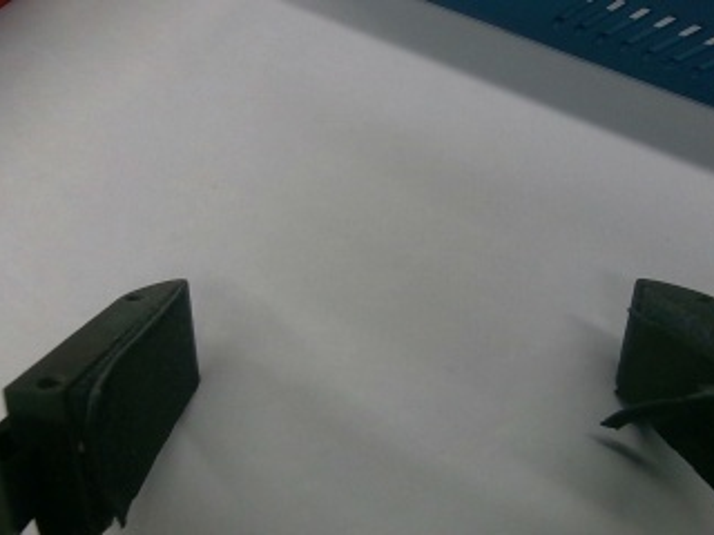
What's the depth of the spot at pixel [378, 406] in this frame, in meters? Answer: 0.102m.
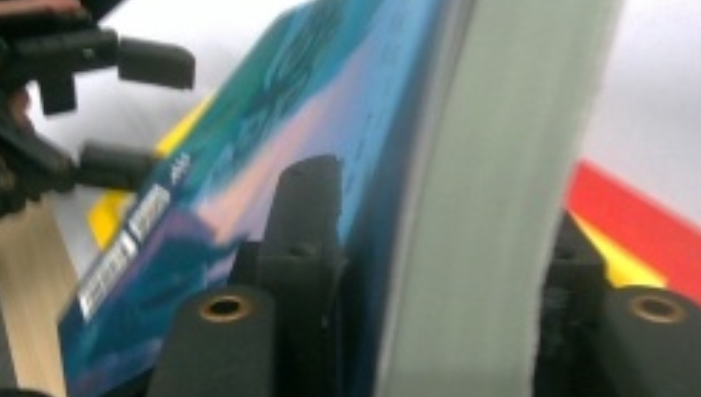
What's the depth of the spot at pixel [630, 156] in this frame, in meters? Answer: 0.230m.
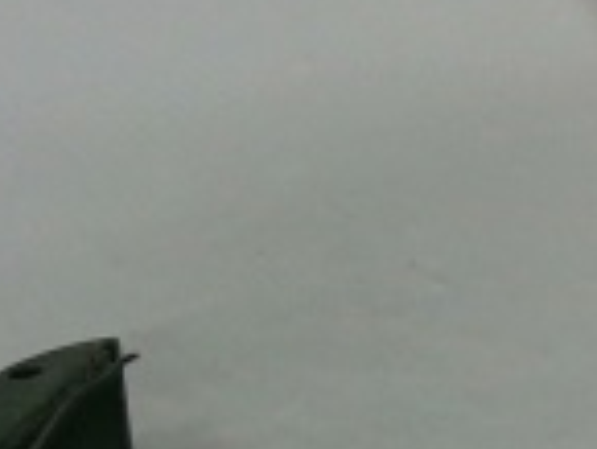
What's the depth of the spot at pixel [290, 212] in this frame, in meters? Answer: 0.122m.
